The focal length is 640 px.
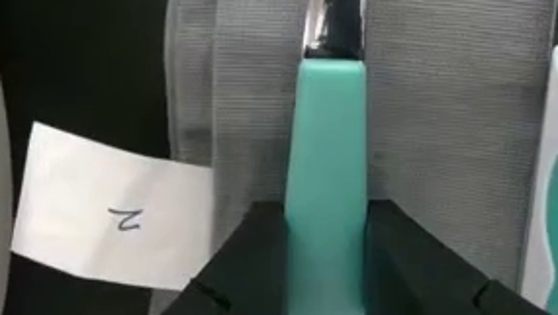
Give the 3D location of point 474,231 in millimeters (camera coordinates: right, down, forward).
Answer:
(34, 13, 113)

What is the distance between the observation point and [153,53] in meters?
0.121

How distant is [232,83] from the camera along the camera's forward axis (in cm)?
11.2

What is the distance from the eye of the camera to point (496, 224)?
11.1cm

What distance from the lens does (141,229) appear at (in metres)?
0.116

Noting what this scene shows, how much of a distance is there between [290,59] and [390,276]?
4.3cm

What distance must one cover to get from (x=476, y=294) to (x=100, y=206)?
0.226 ft

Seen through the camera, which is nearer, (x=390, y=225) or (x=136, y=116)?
(x=390, y=225)

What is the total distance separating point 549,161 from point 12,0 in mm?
104

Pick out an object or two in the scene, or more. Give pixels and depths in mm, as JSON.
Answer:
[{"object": "white paper tag", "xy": [114, 227], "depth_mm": 116}]

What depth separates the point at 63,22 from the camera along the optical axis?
0.124 meters

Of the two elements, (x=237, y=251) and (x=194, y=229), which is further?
(x=194, y=229)

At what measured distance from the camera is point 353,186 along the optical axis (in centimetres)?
10.2

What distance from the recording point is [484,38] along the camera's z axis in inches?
4.08

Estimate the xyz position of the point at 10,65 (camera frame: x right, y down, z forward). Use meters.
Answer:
(-0.055, -0.019, 0.130)

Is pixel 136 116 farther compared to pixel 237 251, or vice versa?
pixel 136 116

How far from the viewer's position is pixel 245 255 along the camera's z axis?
8.3cm

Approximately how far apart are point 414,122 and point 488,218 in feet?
0.069
